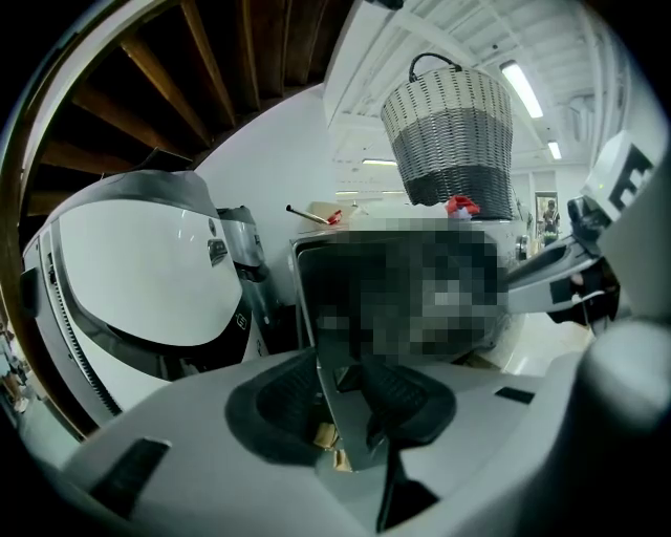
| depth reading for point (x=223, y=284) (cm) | 38.3 |
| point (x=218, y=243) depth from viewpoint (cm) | 39.9 |
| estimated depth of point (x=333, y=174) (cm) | 148.0 |
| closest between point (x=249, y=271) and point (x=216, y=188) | point (x=249, y=271) |
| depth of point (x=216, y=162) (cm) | 106.3 |
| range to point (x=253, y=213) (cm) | 130.7 |
